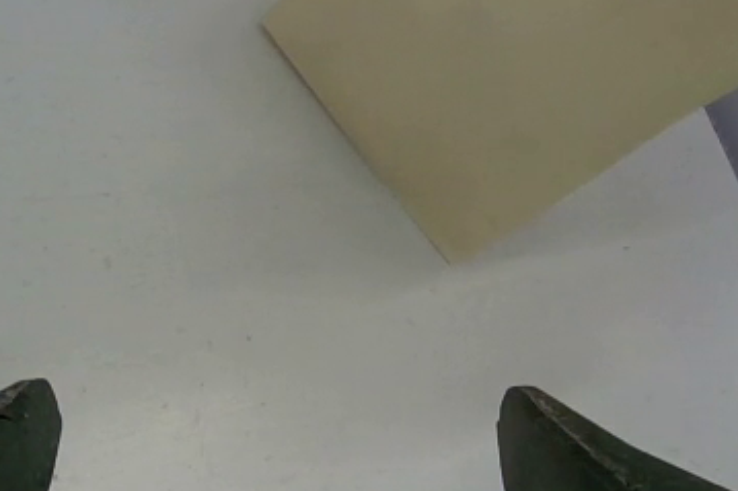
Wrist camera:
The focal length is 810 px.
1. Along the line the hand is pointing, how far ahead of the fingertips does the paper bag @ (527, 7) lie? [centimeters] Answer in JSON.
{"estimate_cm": 28.8}
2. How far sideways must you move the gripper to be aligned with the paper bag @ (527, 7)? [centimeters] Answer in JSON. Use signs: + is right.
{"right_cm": 11.4}
